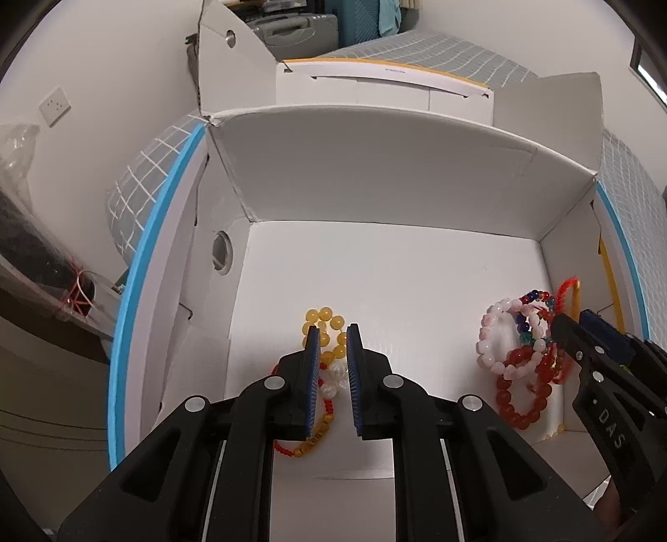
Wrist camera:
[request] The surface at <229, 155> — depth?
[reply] 16.0 centimetres from the camera.
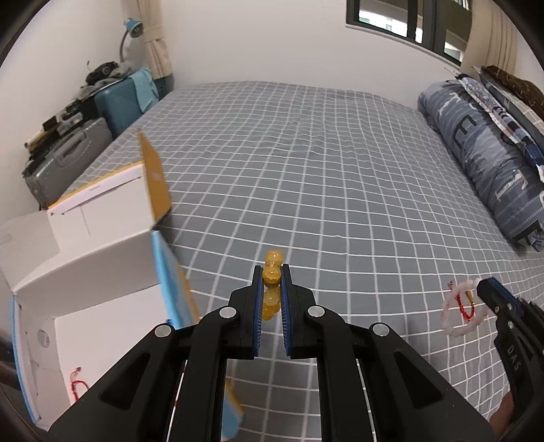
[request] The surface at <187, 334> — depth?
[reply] 6.7 centimetres from the camera.
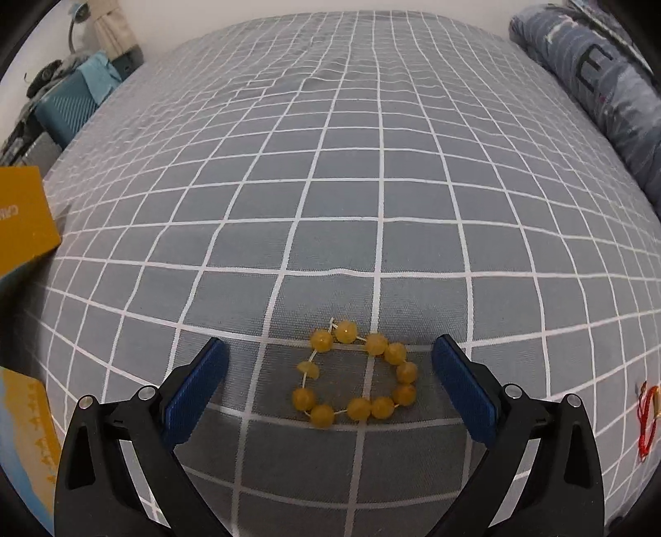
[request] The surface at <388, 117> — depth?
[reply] 21.1 centimetres from the camera.
